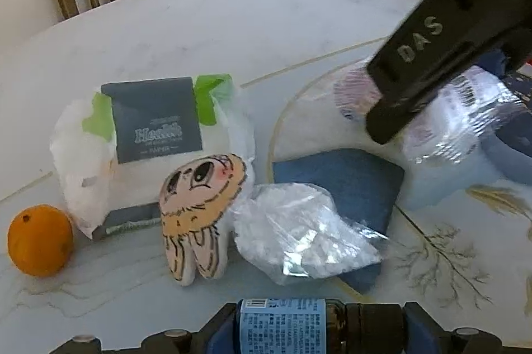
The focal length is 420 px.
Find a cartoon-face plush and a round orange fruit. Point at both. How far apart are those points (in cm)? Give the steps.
Cartoon-face plush: at (199, 220), depth: about 16.5 cm
Round orange fruit: at (41, 239), depth: about 16.4 cm
Difference across the image: about 8.2 cm
Depth difference = 16.5 - 16.4 = 0.1 cm
Distance = sqrt(difference across the image^2 + depth difference^2) = sqrt(8.2^2 + 0.1^2) = 8.2 cm
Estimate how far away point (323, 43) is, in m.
0.323
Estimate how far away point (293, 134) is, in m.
0.246
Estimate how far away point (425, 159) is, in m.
0.198
